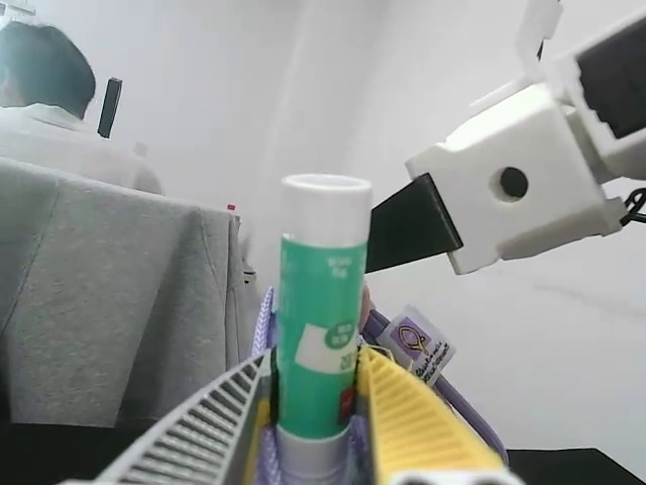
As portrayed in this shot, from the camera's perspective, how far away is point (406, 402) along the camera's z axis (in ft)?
0.324

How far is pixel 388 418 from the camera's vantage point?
3.71 inches

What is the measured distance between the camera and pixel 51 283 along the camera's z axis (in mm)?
527

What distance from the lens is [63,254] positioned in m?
0.532

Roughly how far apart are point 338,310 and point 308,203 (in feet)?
0.080

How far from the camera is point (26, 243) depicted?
0.515 metres

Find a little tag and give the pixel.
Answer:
(424,349)

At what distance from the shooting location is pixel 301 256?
3.81 inches

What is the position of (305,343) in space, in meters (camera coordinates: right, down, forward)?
(-0.002, 0.023, 0.101)

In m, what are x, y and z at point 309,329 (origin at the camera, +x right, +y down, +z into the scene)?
(-0.001, 0.020, 0.100)

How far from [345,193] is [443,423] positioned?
1.97 inches

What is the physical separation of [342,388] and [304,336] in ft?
0.054

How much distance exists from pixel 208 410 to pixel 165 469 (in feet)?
0.053

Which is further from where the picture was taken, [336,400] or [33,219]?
[33,219]

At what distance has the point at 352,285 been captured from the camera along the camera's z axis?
0.100 metres

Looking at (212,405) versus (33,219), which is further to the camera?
(33,219)

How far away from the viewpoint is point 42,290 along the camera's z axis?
52.3 centimetres
